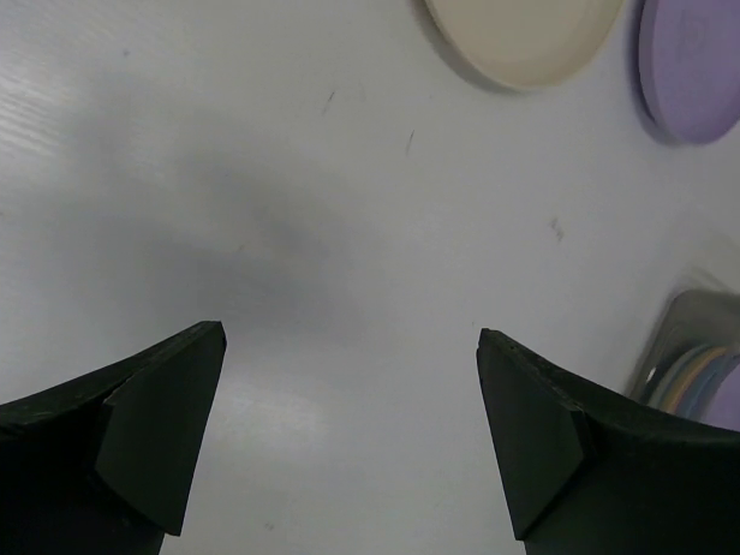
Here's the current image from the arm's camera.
Who's farther from the camera here, the spot at (651,526) or the spot at (137,386)?
=> The spot at (137,386).
Estimate how far from the lens the spot at (489,285) is. Report lengths in mm. No need to be exact. Say it as you would aloud.
=> Three hundred ninety-three millimetres.
Measure the straight-line distance from the spot at (651,526) to the spot at (15,173). Report lengths in mm. No need to be exact. Say it as you would aloud.
=> Two hundred seventy-four millimetres.
Calculate the distance from the spot at (168,291) to the spot at (137,386). Report lengths in mm. No need to be exact. Say it as you would aloud.
=> One hundred eighty-eight millimetres.
